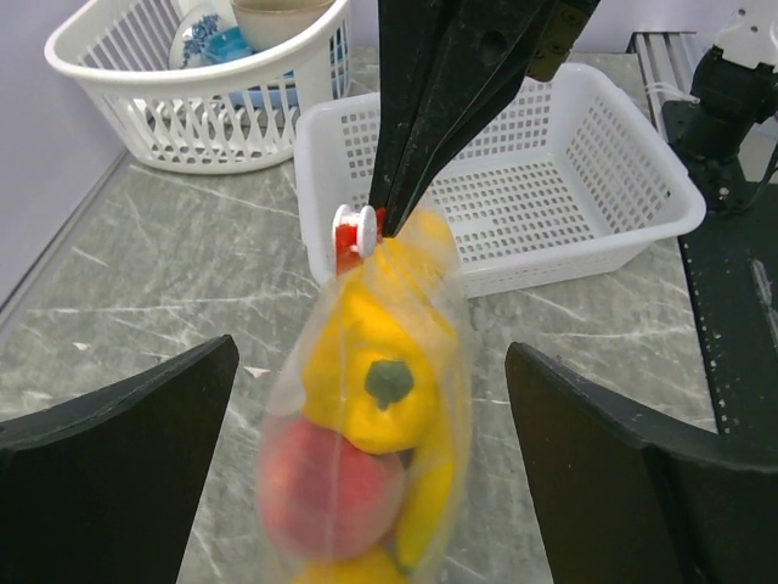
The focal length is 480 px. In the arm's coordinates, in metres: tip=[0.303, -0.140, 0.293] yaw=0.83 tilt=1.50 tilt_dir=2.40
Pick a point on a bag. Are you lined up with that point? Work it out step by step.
Bag: pixel (373, 402)
Spot straight below the gripper: (390, 429)
Error right in the picture ≈ -0.007 m
Error up in the picture ≈ 0.009 m
Picture right, in the arm's axes = (cos(yaw), sin(yaw)) = (cos(0.83), sin(0.83)) = (0.675, 0.738)
Picture up, in the arm's axes = (-sin(yaw), cos(yaw)) = (-0.738, 0.675)
Move = error right * picture right + error up * picture up = -0.007 * (0.675, 0.738) + 0.009 * (-0.738, 0.675) = (-0.011, 0.001) m
Target = tip + move = (0.303, -0.140) + (-0.011, 0.001) = (0.292, -0.139) m
Length of the move = sqrt((-0.011)^2 + 0.001^2) = 0.011 m
Lined up (within 0.02 m)? 0.011 < 0.02, so yes
